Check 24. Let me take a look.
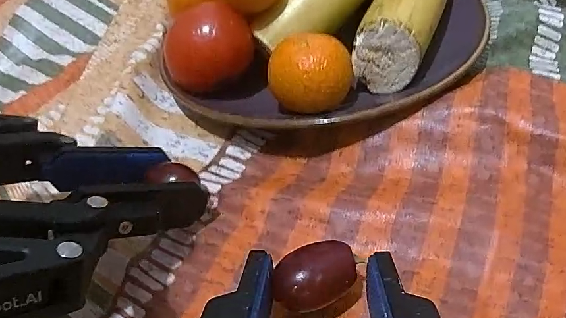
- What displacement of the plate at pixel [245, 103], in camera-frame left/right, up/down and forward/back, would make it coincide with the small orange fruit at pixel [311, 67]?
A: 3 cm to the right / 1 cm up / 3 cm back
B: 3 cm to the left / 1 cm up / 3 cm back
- A
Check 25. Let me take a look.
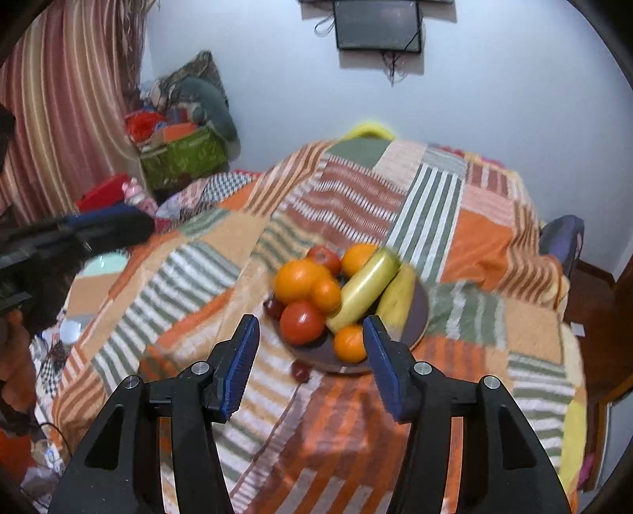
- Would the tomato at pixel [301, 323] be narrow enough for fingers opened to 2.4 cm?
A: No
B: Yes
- A
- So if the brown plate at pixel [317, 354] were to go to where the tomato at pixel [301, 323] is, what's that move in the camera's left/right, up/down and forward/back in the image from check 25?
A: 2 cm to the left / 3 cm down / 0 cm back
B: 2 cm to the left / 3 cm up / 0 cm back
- B
